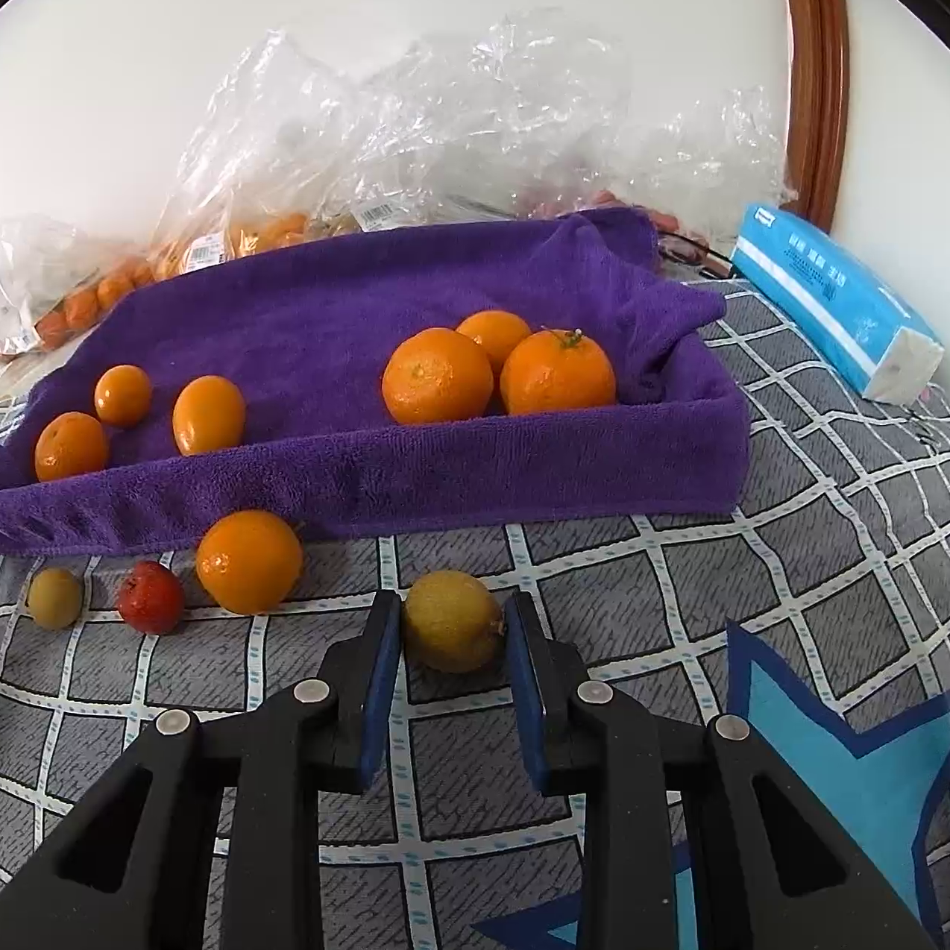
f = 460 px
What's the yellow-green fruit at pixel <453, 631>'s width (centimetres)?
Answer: 2.4 cm
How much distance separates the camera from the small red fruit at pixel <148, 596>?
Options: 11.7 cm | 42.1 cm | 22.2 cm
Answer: 11.7 cm
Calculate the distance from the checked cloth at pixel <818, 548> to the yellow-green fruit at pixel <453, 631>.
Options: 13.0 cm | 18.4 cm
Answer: 13.0 cm
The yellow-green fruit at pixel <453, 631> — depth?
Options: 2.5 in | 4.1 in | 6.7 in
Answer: 4.1 in
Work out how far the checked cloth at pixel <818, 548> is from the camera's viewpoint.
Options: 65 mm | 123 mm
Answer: 123 mm
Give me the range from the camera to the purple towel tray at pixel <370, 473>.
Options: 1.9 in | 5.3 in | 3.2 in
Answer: 5.3 in
